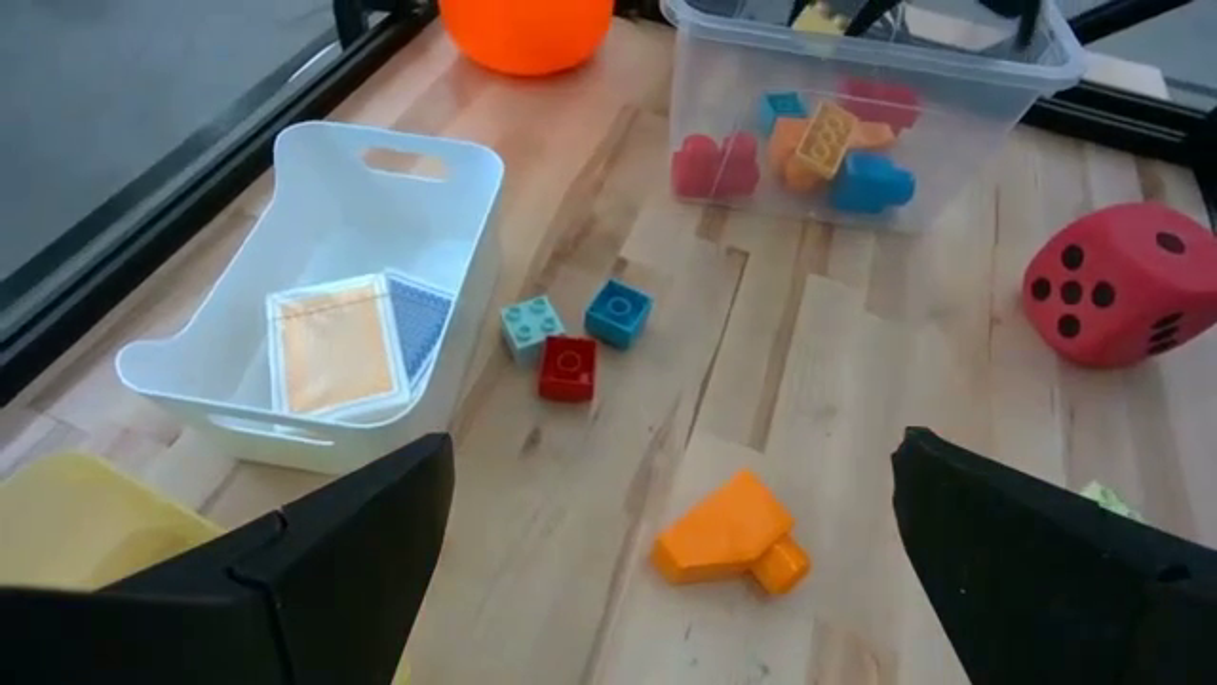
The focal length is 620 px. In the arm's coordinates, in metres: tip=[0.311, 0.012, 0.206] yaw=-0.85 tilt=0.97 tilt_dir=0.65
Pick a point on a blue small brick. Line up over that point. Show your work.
Blue small brick: at (618, 311)
Where the gripper would land: (596, 659)
Gap right in the image ≈ 0.010 m
Gap up in the image ≈ 0.196 m
Image right, in the arm's axes = (cos(yaw), sin(yaw)) = (cos(-0.85), sin(-0.85)) = (0.660, -0.751)
Image up, in the arm's axes = (-sin(yaw), cos(yaw)) = (0.751, 0.660)
Move = gap right · image right + gap up · image up = 0.010 · (0.660, -0.751) + 0.196 · (0.751, 0.660) = (0.154, 0.122) m
New position = tip + move = (0.311, 0.012) + (0.154, 0.122) = (0.465, 0.134) m
Distance to move = √(0.154² + 0.122²) = 0.196 m
Lined up already (within 0.02 m)? 0.196 ≥ 0.02, so no
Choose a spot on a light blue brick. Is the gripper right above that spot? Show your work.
Light blue brick: at (780, 103)
Where the gripper would land: (596, 659)
Gap right in the image ≈ 0.111 m
Gap up in the image ≈ 0.314 m
Image right, in the arm's axes = (cos(yaw), sin(yaw)) = (cos(-0.85), sin(-0.85)) = (0.660, -0.751)
Image up, in the arm's axes = (-sin(yaw), cos(yaw)) = (0.751, 0.660)
Move = gap right · image right + gap up · image up = 0.111 · (0.660, -0.751) + 0.314 · (0.751, 0.660) = (0.309, 0.124) m
New position = tip + move = (0.311, 0.012) + (0.309, 0.124) = (0.620, 0.136) m
Distance to move = √(0.309² + 0.124²) = 0.333 m
Lined up (within 0.02 m)? 0.333 ≥ 0.02, so no
